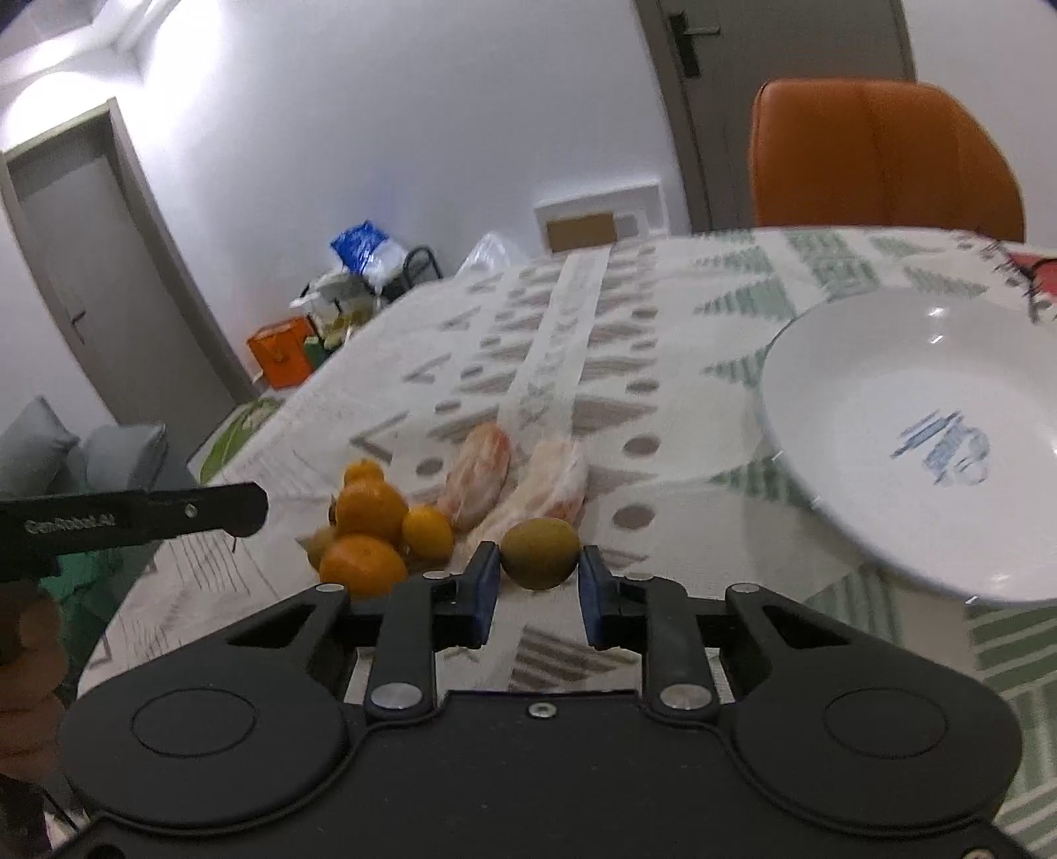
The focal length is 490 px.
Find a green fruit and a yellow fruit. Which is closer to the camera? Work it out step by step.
Green fruit: at (537, 550), depth: about 13.0 cm
Yellow fruit: at (427, 532), depth: about 22.4 cm
Comparison: 13.0 < 22.4
Answer: green fruit
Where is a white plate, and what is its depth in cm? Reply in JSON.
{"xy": [911, 410], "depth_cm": 20.0}
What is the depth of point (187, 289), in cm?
201.5
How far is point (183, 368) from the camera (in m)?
2.134
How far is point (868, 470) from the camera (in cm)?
18.5
